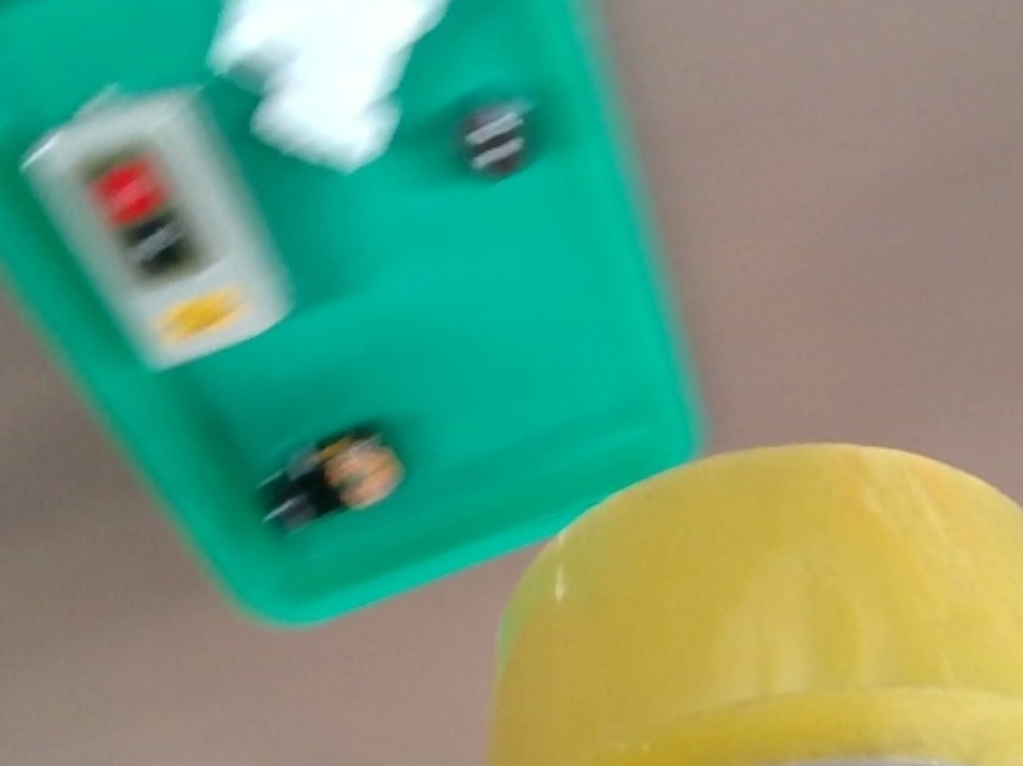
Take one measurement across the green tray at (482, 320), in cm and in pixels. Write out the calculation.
True span: about 26.8 cm
Opposite edges: (27, 308), (626, 146)
Span in the image = sqrt((626 - 27)^2 + (308 - 146)^2) = 621 px
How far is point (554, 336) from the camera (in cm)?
46.1
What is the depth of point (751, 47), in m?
0.41
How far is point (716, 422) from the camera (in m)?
0.51
